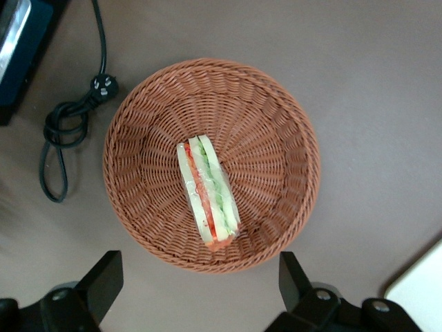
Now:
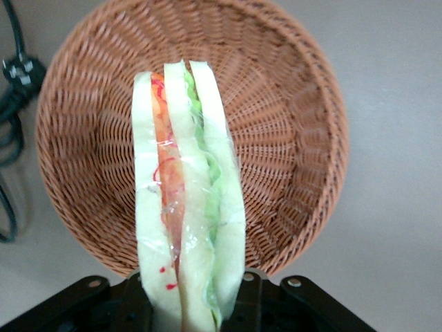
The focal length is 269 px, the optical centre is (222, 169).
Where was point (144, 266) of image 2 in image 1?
moved
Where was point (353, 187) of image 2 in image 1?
[317, 220]
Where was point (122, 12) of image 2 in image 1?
[188, 72]
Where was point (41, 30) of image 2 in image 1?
[121, 57]
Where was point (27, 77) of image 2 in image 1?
[105, 89]
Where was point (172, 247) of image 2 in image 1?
moved
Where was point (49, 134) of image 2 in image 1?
[115, 138]
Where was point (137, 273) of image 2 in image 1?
on the gripper
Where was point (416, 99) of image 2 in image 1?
[373, 171]
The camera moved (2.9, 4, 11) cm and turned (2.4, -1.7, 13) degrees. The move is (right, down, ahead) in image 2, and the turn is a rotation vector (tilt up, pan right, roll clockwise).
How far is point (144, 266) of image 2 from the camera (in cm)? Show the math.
Same point in image 1: it moved, so can't triangulate
Depth: about 9.6 cm
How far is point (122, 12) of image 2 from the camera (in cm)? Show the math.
Same point in image 1: (188, 72)
Lens distortion: small
With the camera's turn undone = (188, 72) rotated by (-2.4, 1.7, -13) degrees = (177, 94)
Parallax in y = 94 - 12 = 82 px
Pixels from centre = 94 - 169 = -75 px
Depth = (focal length * move down - pixels from centre * move ahead) / parallax = (269 * 4 - (-75) * 11) / 82 = (1076 - (-825)) / 82 = 1901 / 82 = 23.2 cm
